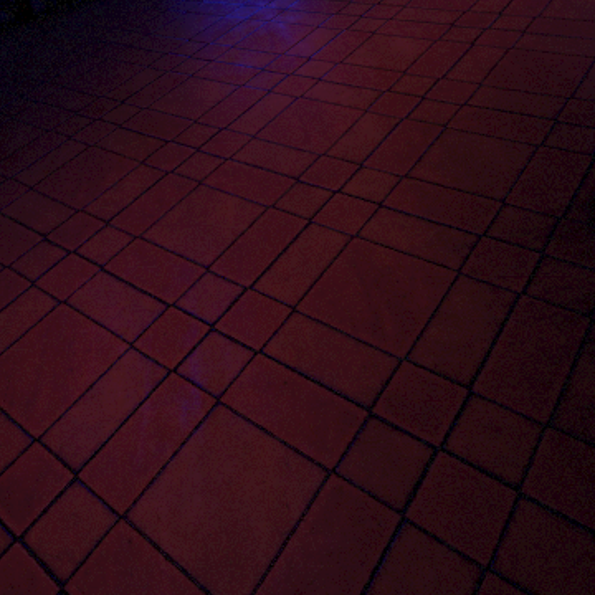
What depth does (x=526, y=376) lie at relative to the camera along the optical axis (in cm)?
339

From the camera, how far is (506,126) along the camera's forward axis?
5.10m

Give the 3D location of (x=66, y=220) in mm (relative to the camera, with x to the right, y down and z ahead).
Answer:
(-2296, -773, 5073)

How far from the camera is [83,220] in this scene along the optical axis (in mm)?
5034

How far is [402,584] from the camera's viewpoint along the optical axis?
274cm

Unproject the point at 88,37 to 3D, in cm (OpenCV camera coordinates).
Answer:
(-351, -438, 836)

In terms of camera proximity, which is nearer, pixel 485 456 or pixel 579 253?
pixel 485 456

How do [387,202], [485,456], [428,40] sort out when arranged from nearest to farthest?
1. [485,456]
2. [387,202]
3. [428,40]

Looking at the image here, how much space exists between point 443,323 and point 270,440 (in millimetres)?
1422

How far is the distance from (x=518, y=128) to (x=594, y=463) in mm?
3276

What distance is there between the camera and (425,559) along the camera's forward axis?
2.80 metres

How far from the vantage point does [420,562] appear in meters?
2.80

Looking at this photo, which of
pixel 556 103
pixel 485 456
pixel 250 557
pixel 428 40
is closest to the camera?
pixel 250 557

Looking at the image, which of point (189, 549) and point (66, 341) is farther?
point (66, 341)

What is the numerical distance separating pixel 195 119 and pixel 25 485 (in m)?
4.28

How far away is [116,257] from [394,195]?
2521 mm

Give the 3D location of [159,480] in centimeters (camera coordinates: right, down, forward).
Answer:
(-84, 109, 323)

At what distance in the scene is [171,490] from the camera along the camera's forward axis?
3.18 m

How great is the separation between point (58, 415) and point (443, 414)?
254cm

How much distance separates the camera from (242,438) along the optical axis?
334cm

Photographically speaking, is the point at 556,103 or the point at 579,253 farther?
the point at 556,103

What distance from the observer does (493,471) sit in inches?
120

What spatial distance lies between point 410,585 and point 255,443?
1117 mm
